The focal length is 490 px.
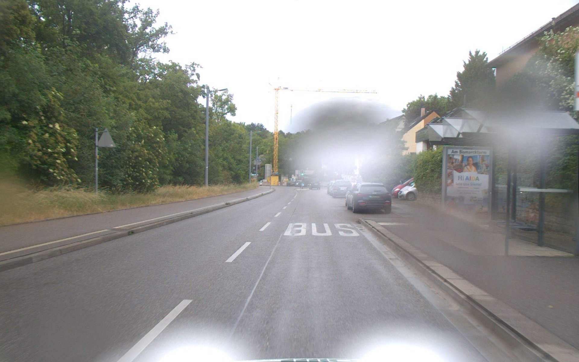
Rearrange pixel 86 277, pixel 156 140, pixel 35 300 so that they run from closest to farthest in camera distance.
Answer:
pixel 35 300 → pixel 86 277 → pixel 156 140

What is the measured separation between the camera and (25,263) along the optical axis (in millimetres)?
8161

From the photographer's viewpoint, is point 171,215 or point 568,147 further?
point 171,215

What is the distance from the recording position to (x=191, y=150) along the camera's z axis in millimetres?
41719

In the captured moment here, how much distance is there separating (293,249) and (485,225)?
5.51 m

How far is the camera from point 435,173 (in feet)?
88.6

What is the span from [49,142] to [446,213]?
14.1m

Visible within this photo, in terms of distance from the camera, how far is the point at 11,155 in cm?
1699

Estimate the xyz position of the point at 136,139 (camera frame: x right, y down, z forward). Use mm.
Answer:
(-9159, -2149, 28181)

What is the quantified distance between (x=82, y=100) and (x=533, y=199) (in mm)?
18405

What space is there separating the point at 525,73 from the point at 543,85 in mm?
2680

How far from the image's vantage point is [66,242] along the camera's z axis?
33.5 feet

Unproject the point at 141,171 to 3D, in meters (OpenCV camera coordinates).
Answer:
(-8.68, -0.34, 27.74)

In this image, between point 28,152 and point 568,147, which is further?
point 28,152

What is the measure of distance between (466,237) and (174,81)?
1367 inches

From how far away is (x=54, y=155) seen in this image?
18.1 m

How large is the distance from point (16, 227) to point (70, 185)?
6903 millimetres

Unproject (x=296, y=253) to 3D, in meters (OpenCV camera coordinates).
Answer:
(0.04, 1.52, 10.27)

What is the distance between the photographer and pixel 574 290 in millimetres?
6177

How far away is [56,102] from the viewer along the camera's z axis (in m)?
18.6

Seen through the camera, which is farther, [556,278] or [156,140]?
[156,140]

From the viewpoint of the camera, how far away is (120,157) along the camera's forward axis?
25.4 m

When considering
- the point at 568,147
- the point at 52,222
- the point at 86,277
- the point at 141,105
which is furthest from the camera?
the point at 141,105
